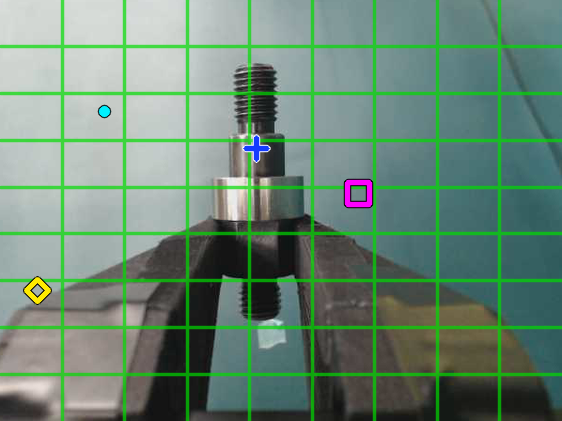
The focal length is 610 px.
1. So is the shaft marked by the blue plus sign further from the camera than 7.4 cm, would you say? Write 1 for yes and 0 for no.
1
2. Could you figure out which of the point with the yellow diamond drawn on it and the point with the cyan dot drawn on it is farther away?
The point with the cyan dot drawn on it
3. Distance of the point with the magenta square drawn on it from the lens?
30.3 cm
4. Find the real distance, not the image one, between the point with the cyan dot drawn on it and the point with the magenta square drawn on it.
15.6 cm
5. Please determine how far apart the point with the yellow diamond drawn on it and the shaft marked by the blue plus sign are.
18.1 cm
